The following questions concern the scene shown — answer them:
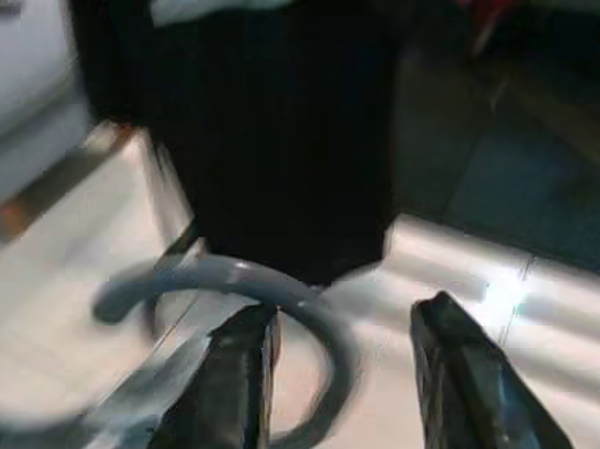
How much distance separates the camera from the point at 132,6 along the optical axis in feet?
1.837

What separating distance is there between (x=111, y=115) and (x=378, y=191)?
38.6 centimetres

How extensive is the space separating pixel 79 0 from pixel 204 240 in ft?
1.263

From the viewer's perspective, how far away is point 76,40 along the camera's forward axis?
576 mm

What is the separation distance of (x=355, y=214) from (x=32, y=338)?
599 mm

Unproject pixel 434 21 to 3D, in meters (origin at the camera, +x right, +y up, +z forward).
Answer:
(0.147, 0.222, 0.627)

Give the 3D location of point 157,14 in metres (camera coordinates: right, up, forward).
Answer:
(-0.145, 0.212, 0.572)

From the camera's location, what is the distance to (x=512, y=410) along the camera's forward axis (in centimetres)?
7.0

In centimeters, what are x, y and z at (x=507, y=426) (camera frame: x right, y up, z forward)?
(2.6, -2.5, 6.9)

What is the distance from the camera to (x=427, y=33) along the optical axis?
2.090ft

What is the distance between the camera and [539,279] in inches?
39.86

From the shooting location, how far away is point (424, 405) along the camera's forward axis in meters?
0.088

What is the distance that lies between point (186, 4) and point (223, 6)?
38 millimetres

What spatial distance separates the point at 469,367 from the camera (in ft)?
0.254

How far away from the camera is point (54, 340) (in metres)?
0.945

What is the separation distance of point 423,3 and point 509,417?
0.612m

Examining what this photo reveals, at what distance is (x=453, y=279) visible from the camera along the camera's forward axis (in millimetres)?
1024
